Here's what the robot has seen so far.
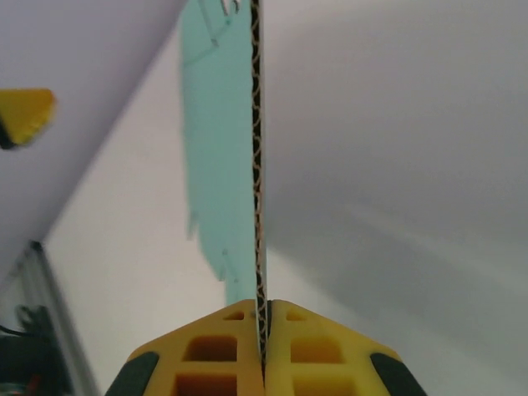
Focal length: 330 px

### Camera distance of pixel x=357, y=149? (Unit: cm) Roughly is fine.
32

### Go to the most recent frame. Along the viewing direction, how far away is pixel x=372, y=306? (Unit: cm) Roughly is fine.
25

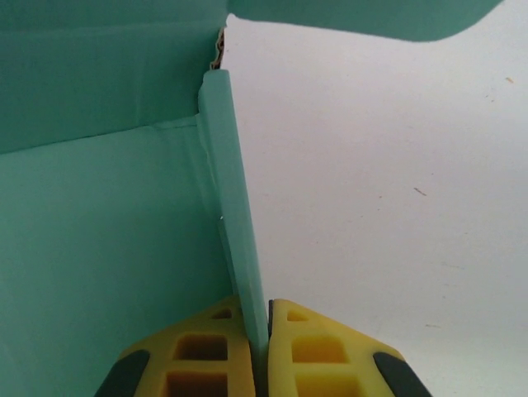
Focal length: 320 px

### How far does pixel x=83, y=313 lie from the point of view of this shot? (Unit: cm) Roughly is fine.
13

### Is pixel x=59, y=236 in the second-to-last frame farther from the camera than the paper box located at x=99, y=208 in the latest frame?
Yep.

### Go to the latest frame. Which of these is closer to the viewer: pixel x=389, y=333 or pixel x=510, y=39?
pixel x=389, y=333

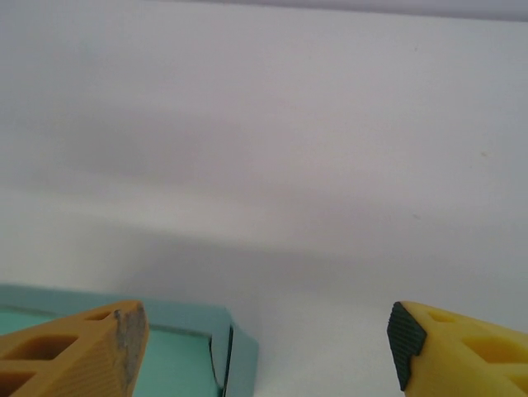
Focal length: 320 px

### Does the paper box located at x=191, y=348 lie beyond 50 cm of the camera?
Nope.

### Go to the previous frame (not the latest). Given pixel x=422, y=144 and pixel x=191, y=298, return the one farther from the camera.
pixel x=422, y=144

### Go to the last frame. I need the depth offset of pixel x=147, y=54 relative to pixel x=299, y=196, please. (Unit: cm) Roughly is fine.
14

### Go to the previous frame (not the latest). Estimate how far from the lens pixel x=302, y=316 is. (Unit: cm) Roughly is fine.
8

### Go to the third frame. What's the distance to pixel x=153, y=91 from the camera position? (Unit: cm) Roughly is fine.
42

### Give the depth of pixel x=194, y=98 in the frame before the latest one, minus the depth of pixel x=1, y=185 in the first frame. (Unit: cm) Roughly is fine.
-46

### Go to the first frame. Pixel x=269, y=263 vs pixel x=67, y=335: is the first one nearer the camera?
Yep.

